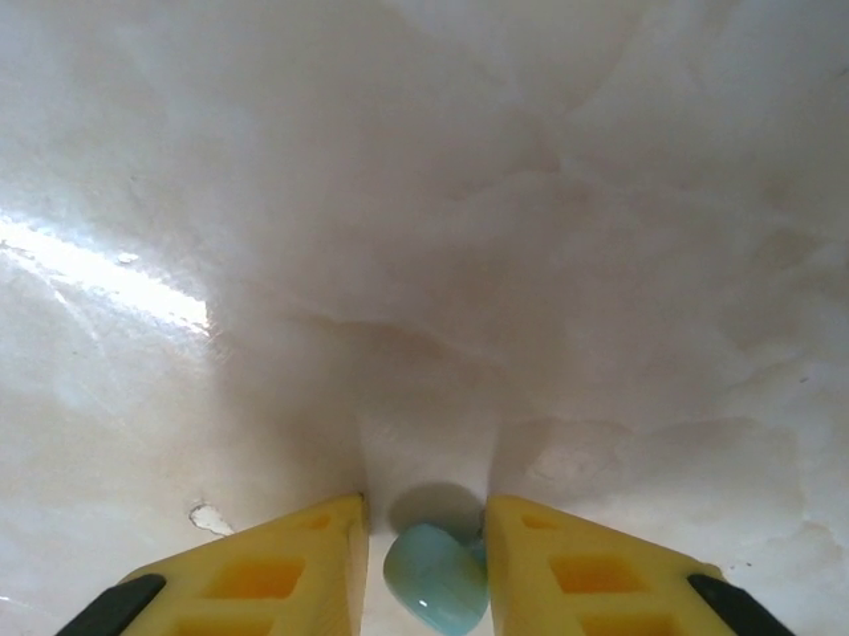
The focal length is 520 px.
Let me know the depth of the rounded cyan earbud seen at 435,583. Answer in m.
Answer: 0.090
